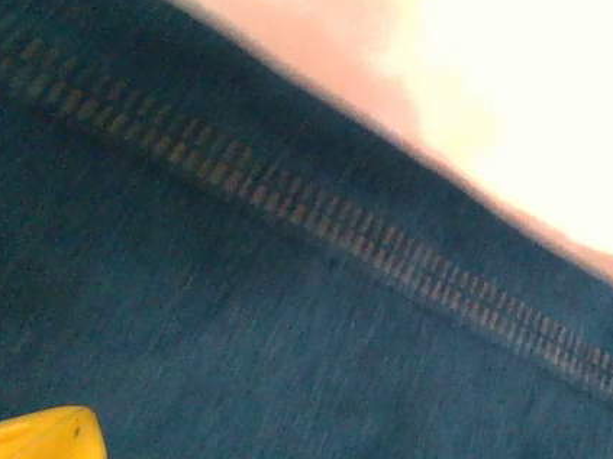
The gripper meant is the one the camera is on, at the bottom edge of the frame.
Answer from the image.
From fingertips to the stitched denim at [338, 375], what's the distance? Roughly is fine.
4 cm
